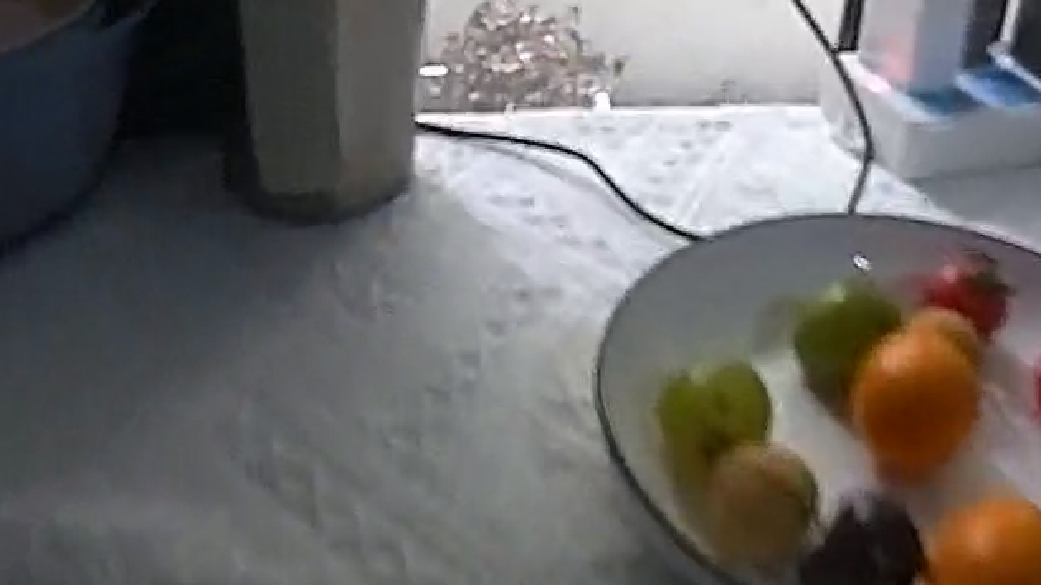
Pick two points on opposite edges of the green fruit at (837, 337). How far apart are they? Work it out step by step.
Real size ≈ 3.4 cm
Endpoints: (806, 387), (872, 284)
Apparent size = sqrt((872 - 806)^2 + (387 - 284)^2) = 122 px
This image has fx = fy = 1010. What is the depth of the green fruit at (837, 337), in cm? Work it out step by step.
Depth = focal length * real size / apparent size = 1010 * 3.4 / 122 = 28.1 cm
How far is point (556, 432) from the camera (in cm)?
27.3
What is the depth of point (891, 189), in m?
0.39
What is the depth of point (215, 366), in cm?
28.1
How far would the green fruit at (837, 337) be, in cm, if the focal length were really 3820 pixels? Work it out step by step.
Depth = focal length * real size / apparent size = 3820 * 3.4 / 122 = 106.5 cm
